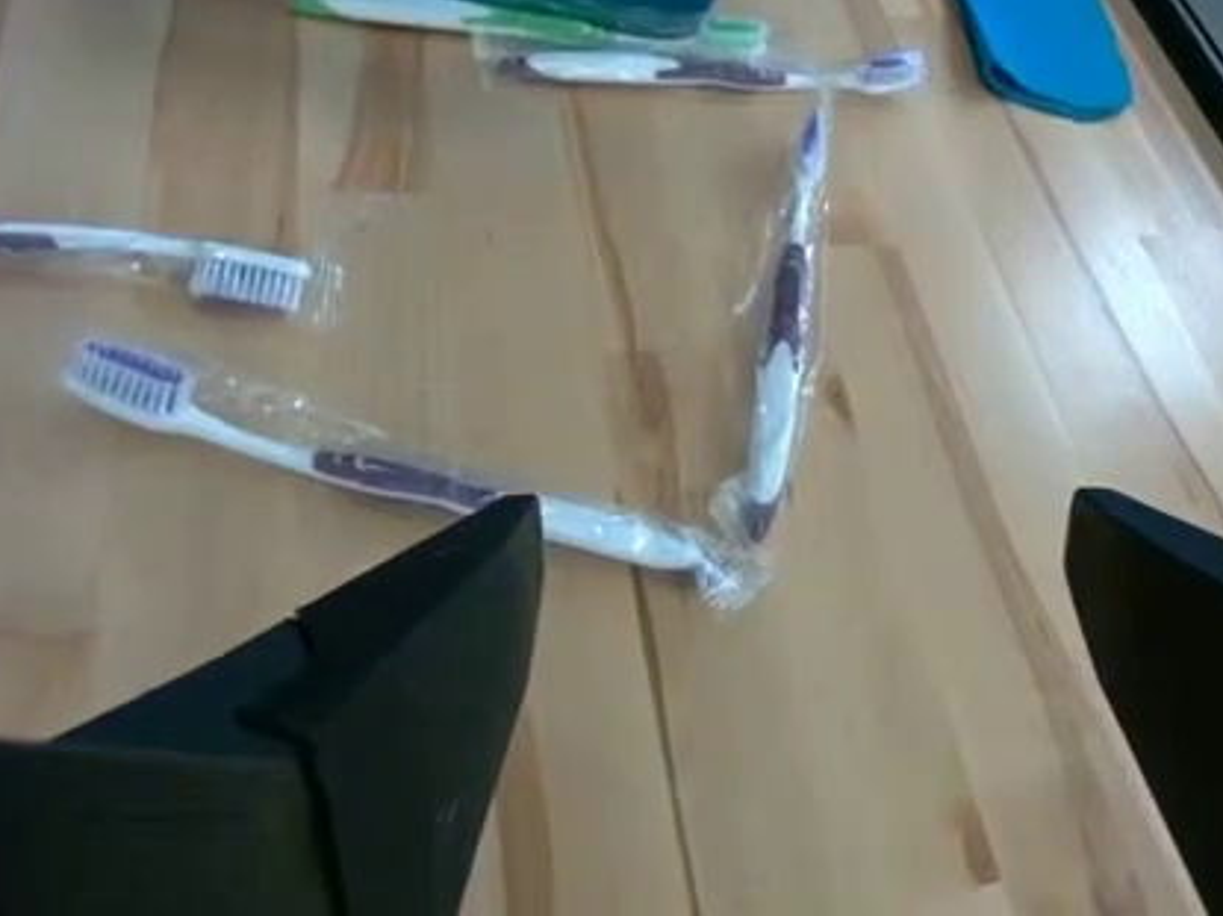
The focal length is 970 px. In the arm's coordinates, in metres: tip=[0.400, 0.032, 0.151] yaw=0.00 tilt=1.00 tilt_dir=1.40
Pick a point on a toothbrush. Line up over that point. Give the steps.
Toothbrush: at (891, 75)
Going straight down, the gripper lands at: (613, 821)
Error right in the picture ≈ 0.098 m
Error up in the picture ≈ 0.306 m
Picture right, in the arm's axes = (cos(yaw), sin(yaw)) = (cos(0.00), sin(0.00)) = (1.000, 0.000)
Picture up, in the arm's axes = (-sin(yaw), cos(yaw)) = (0.000, 1.000)
Move = error right × picture right + error up × picture up = 0.098 × (1.000, 0.000) + 0.306 × (0.000, 1.000) = (0.098, 0.306) m
New position = tip + move = (0.400, 0.032) + (0.098, 0.306) = (0.498, 0.338) m
Length of the move = √(0.098² + 0.306²) = 0.321 m
Lined up before moving (within 0.02 m)? 0.321 ≥ 0.02, so no
